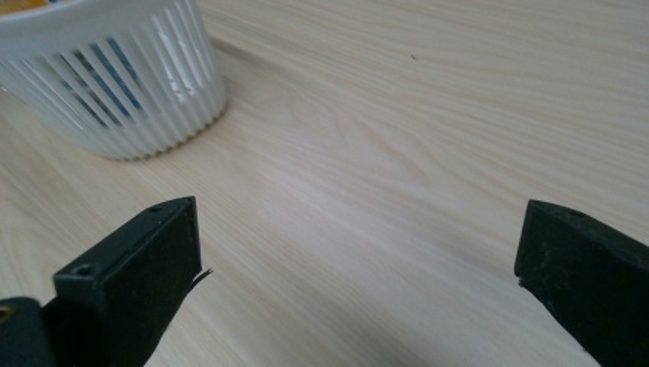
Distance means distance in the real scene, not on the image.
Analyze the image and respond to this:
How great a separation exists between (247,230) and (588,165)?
196 millimetres

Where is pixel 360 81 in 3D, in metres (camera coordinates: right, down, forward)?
(0.028, -0.077, 0.252)

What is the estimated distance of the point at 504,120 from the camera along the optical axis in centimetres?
21.4

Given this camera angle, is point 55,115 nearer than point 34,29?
No

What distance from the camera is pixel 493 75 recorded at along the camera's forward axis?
0.240 m

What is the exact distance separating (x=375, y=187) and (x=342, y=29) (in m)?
0.175

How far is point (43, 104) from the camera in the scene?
0.184 m

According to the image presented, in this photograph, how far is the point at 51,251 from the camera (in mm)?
191

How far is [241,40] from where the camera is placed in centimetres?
30.5

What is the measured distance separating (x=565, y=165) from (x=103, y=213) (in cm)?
27.6

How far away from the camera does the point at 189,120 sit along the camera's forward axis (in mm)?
218

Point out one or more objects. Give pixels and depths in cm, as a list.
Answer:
- basket wall (115,84): 17.8 cm

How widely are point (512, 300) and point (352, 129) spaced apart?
0.438ft

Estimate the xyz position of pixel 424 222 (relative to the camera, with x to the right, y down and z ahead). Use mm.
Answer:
(54, 21, 177)

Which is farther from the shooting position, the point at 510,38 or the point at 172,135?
the point at 510,38

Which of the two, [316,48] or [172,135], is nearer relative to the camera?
[172,135]

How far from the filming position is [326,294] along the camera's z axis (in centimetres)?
16.0

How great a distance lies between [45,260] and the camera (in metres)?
0.187
